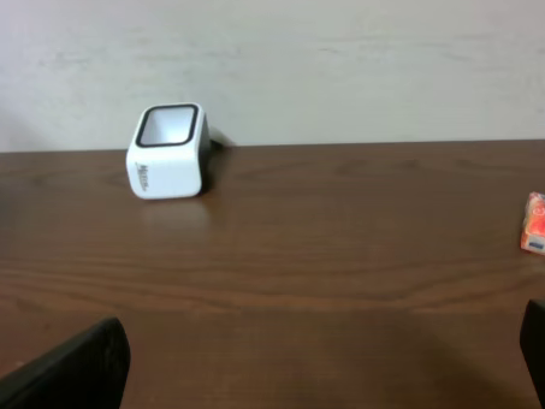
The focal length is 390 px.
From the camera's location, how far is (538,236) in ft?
1.104

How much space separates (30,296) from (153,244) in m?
0.116

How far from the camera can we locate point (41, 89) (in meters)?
0.635

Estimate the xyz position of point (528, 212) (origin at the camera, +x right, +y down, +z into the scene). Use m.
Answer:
(0.249, 0.008, 0.354)

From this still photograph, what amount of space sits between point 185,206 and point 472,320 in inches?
13.49

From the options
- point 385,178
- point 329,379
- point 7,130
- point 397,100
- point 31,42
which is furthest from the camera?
point 7,130

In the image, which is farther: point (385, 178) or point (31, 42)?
point (31, 42)

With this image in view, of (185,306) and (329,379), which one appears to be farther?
(185,306)

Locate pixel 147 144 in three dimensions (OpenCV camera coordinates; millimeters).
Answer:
(-152, -73, 497)

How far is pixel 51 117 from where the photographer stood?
66.1 centimetres

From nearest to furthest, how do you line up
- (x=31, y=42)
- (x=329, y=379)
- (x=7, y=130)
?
(x=329, y=379) < (x=31, y=42) < (x=7, y=130)

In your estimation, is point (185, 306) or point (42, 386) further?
point (185, 306)

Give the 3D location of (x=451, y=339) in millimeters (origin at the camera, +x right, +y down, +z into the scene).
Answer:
(135, 102, 281)

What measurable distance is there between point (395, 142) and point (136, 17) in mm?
411

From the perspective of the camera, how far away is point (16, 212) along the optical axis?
52.7 cm

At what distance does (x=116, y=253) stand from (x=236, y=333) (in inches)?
7.14

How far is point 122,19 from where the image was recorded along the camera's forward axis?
55.8 centimetres

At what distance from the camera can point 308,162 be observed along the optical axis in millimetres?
562

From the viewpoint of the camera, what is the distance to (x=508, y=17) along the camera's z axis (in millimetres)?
475

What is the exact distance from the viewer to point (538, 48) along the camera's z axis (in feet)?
1.602

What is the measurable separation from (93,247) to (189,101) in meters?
0.271

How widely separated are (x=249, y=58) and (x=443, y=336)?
443 mm

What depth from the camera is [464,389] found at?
0.247 meters
